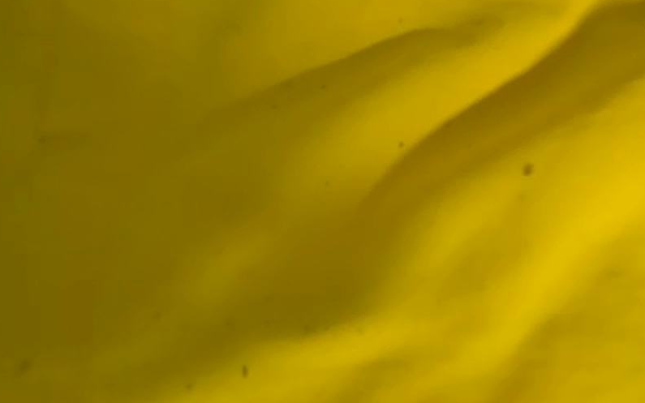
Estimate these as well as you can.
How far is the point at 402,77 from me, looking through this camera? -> about 12.5 cm
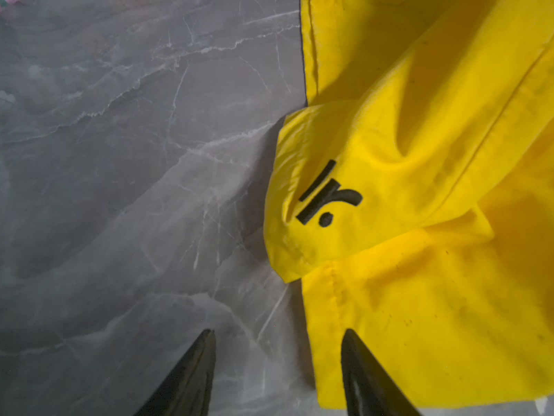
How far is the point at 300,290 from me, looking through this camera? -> about 15.9 cm
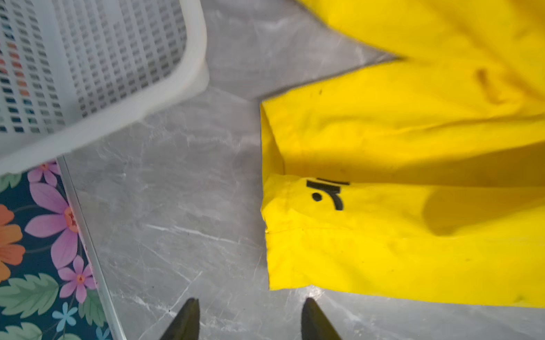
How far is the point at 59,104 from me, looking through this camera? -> about 27.3 cm
